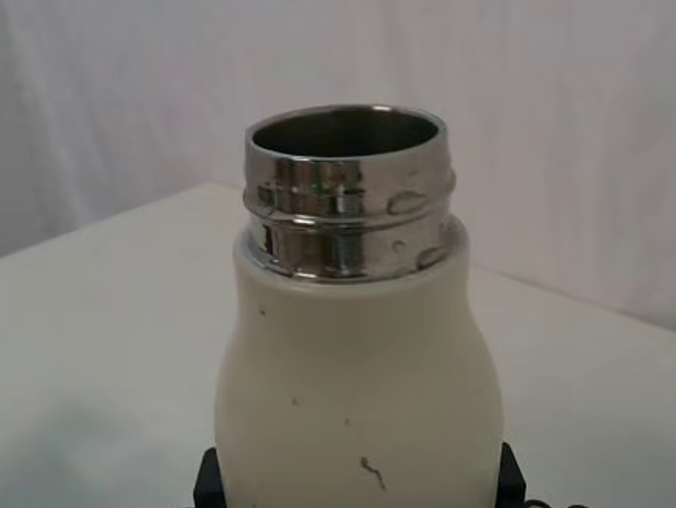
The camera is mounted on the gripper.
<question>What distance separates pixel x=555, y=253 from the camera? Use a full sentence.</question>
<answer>From the viewpoint of this photo, pixel x=555, y=253 is 47.3 centimeters away.</answer>
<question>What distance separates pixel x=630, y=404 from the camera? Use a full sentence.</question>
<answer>From the viewpoint of this photo, pixel x=630, y=404 is 36.6 centimeters away.</answer>
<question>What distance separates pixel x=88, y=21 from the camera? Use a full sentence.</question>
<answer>From the viewpoint of this photo, pixel x=88, y=21 is 76.4 centimeters away.</answer>
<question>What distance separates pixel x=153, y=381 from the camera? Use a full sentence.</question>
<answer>From the viewpoint of this photo, pixel x=153, y=381 is 41.4 centimeters away.</answer>
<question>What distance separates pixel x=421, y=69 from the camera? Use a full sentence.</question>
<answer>From the viewpoint of this photo, pixel x=421, y=69 is 48.7 centimeters away.</answer>
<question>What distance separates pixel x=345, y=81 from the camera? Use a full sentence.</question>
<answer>From the viewpoint of this photo, pixel x=345, y=81 is 54.0 centimeters away.</answer>
